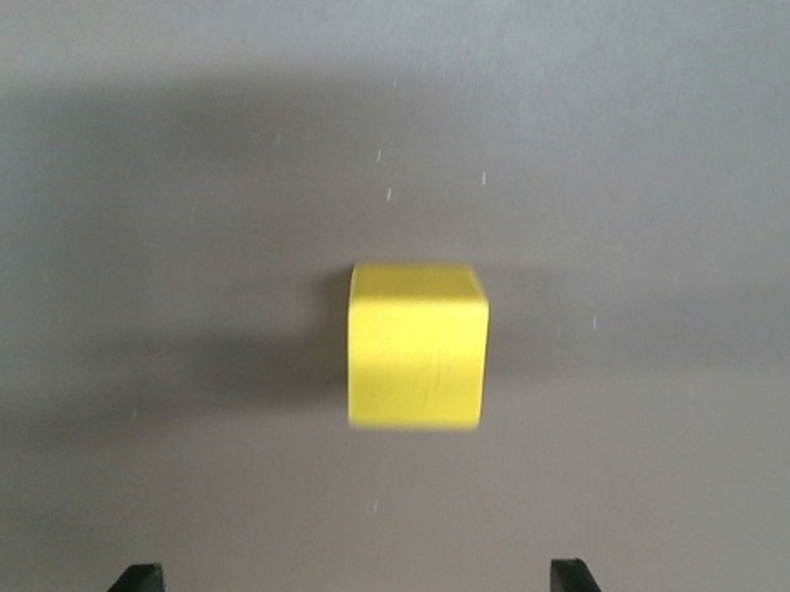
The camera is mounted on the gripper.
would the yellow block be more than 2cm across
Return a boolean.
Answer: true
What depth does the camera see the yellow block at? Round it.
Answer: ~23cm
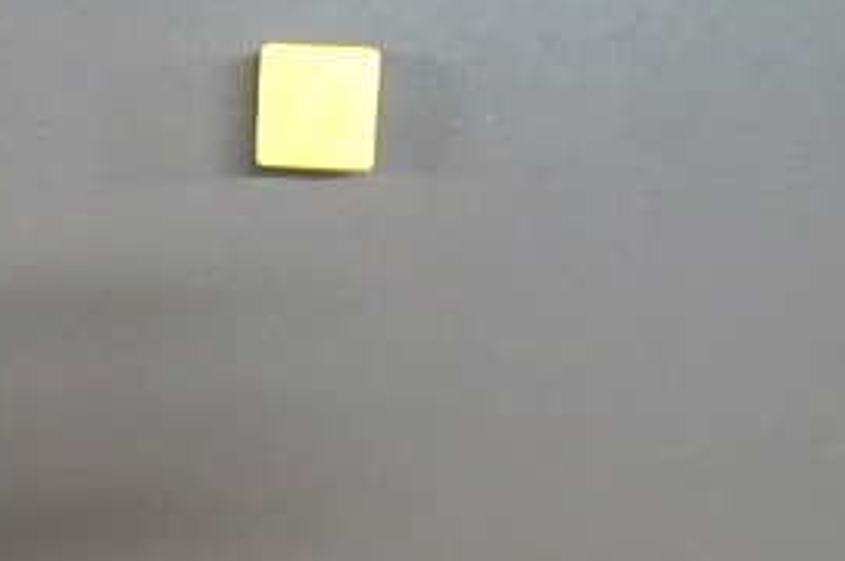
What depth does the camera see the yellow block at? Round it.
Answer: ~49cm
